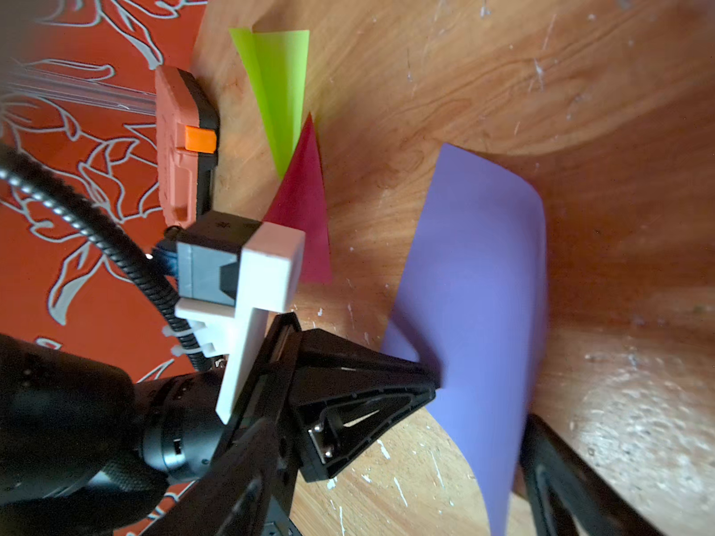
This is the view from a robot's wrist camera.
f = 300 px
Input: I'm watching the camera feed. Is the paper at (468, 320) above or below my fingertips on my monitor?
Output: above
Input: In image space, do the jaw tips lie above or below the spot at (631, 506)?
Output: above
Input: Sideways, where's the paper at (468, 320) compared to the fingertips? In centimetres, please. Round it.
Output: right: 4
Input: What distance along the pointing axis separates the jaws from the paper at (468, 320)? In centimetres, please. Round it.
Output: 7
